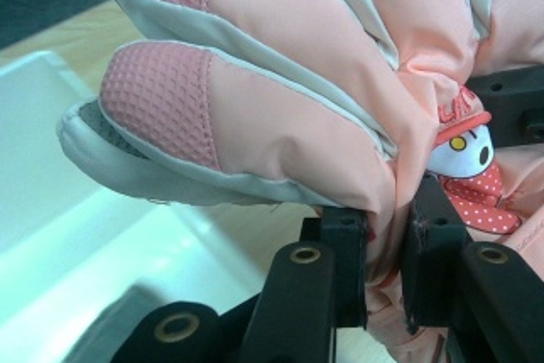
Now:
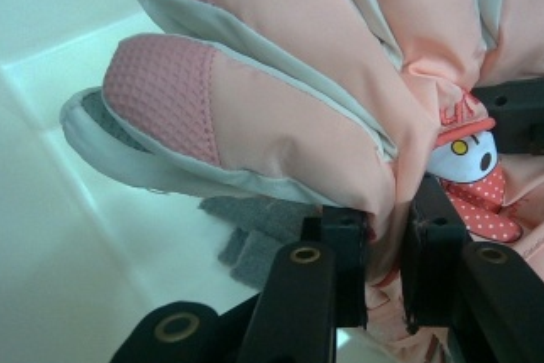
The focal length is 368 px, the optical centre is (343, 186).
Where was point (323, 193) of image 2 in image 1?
moved
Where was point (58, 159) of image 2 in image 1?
out of view
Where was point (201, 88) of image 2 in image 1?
moved
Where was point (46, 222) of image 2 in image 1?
out of view
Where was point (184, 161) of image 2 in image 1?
moved
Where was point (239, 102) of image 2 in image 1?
moved
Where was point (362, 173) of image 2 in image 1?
moved
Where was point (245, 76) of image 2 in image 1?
moved
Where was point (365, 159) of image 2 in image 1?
moved
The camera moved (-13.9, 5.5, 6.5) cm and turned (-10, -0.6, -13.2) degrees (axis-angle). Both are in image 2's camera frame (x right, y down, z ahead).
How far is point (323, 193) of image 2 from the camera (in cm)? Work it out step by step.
Match in image 1: it moved, so can't triangulate
Estimated depth ≈ 7.9 cm
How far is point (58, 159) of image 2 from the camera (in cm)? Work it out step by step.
Match in image 1: out of view, so can't triangulate
Estimated depth ≈ 19.9 cm
